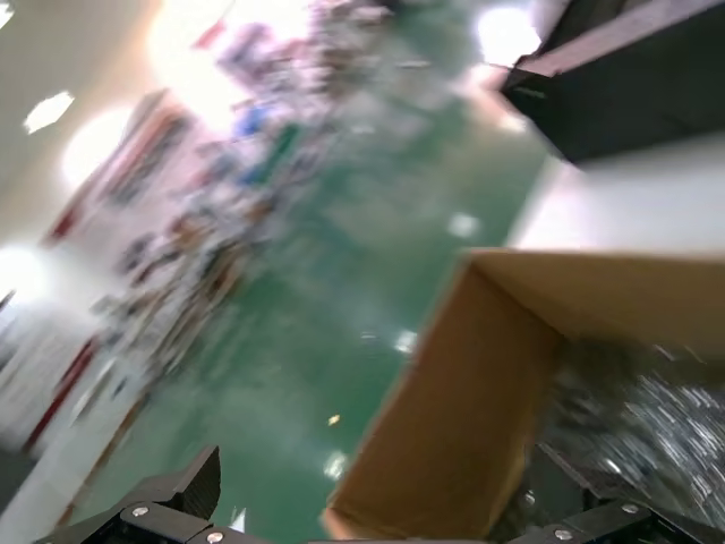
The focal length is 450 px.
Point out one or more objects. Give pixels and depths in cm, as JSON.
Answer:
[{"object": "bag", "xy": [647, 419], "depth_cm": 33.6}, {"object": "black container", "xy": [636, 91], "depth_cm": 42.9}]

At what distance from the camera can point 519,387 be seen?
411mm

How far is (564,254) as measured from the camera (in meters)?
0.281

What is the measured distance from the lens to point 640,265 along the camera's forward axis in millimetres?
243

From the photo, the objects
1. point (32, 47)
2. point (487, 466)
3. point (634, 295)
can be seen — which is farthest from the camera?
point (32, 47)

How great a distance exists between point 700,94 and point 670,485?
336 mm

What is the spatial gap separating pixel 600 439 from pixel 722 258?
0.678 ft

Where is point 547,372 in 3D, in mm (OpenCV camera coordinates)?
(181, 98, 424)

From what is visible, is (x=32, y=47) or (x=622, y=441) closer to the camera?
(x=622, y=441)

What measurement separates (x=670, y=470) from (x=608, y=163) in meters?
0.362

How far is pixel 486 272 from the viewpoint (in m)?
0.380

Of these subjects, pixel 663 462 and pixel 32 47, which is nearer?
pixel 663 462

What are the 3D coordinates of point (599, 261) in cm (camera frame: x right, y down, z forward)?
(14.4, -0.5, 26.4)

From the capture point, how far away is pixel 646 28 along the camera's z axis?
383 millimetres

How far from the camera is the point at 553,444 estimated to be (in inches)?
14.98

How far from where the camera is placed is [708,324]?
26.8cm

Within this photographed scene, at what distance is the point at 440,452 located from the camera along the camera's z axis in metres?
0.377

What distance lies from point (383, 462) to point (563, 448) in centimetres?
15.4
